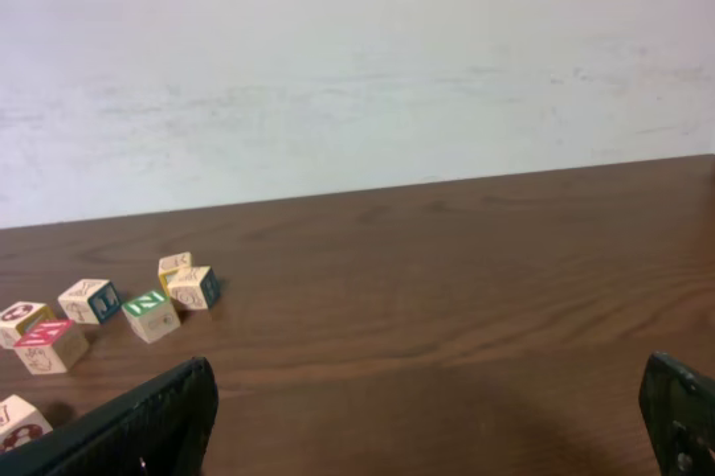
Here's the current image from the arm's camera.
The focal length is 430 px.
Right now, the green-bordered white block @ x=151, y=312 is 35.0 cm from the gripper tips.
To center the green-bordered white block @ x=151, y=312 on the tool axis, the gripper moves 22.8 cm to the left and 13.7 cm down.
